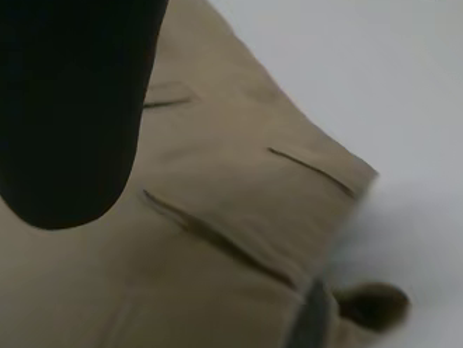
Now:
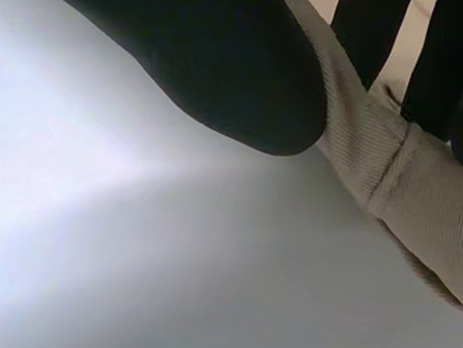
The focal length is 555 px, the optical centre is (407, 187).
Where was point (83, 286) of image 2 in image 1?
out of view
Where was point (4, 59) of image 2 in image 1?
out of view
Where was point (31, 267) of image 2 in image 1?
out of view
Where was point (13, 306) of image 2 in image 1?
out of view
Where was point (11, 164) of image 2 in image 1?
out of view
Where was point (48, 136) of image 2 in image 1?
out of view
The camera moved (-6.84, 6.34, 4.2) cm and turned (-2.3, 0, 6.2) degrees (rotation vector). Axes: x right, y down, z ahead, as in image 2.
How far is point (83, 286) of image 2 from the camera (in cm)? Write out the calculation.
Same point in image 1: out of view, so can't triangulate
Estimated depth ≈ 13.8 cm
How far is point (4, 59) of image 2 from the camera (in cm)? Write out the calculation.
Same point in image 1: out of view, so can't triangulate
Estimated depth ≈ 16.1 cm
